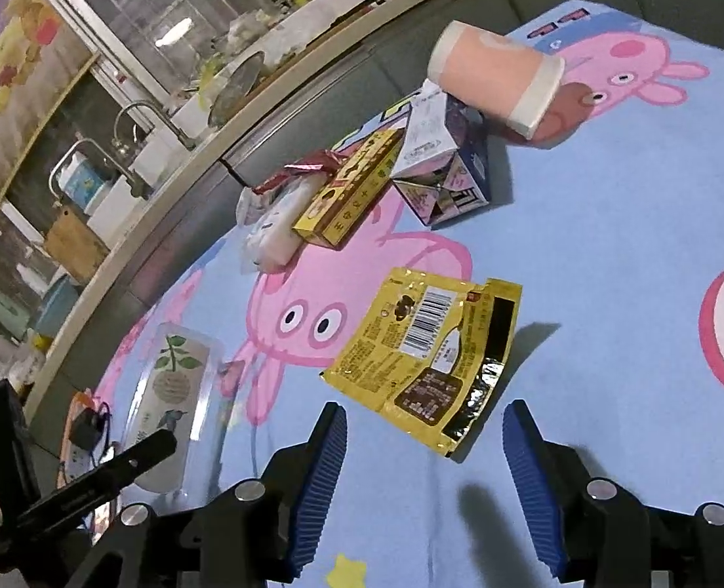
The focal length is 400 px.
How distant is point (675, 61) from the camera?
188mm

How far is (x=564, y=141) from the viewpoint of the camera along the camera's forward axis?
220 millimetres

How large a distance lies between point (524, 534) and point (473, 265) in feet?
0.455

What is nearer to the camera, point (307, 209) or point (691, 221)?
point (691, 221)

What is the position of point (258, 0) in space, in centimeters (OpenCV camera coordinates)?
(-42.9, -108.1, 116.5)

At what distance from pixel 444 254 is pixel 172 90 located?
1.488 metres

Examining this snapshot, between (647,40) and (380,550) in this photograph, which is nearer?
(380,550)

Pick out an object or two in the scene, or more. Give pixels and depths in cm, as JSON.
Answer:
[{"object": "carton", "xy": [451, 162], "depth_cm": 21.0}, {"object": "crinkled yellow foil wrapper", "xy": [425, 359], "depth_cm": 19.1}, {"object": "brown box", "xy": [353, 189], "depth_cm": 31.8}, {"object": "paper cup", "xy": [497, 77], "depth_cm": 21.8}, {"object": "cartoon-print blue cloth", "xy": [615, 280], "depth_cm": 14.7}]

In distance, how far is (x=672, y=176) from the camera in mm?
151

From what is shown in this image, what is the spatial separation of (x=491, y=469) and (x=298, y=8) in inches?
57.99

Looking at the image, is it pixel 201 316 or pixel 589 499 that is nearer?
pixel 589 499

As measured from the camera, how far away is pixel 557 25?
0.333 metres

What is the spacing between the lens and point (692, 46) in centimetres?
18.2

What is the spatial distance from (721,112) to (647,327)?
0.152 metres

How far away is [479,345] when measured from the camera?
16.5 centimetres

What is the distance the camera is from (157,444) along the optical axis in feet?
0.780

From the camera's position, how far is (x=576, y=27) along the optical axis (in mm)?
305

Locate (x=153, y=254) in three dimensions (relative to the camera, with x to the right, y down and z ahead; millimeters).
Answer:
(-491, -95, 853)
